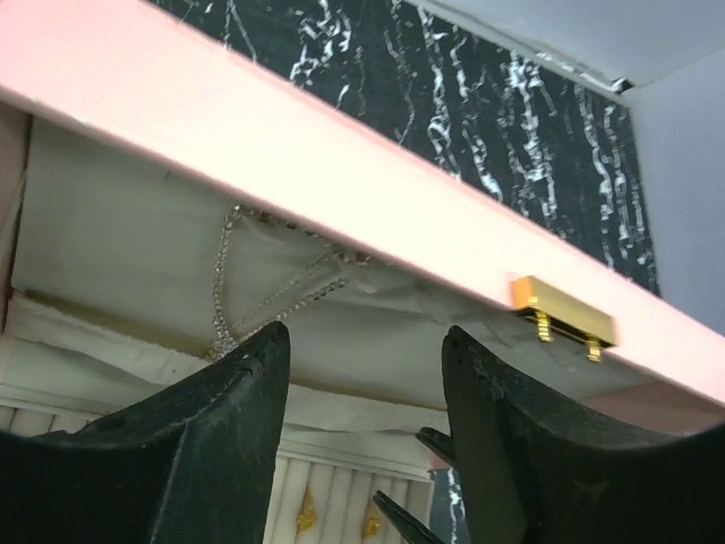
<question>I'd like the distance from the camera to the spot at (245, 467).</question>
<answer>The camera is separated from the spot at (245, 467) by 98 millimetres.</answer>
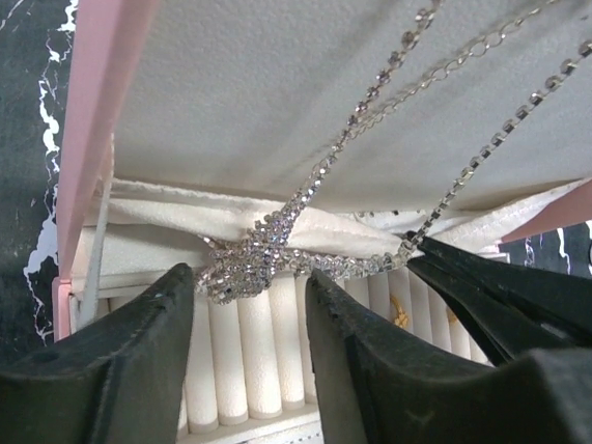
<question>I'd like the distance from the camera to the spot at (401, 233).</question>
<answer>The camera is separated from the spot at (401, 233) by 214 millimetres.</answer>
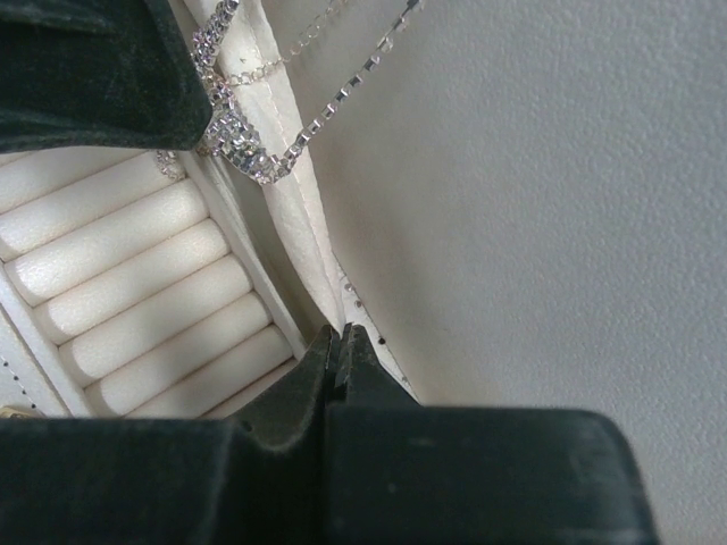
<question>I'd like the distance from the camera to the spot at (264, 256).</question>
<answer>The camera is separated from the spot at (264, 256) by 163 millimetres.</answer>
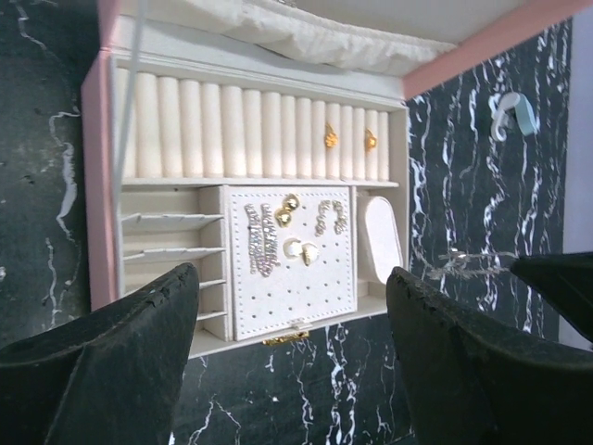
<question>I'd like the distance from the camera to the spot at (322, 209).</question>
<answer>The camera is separated from the spot at (322, 209) by 289 millimetres.</answer>
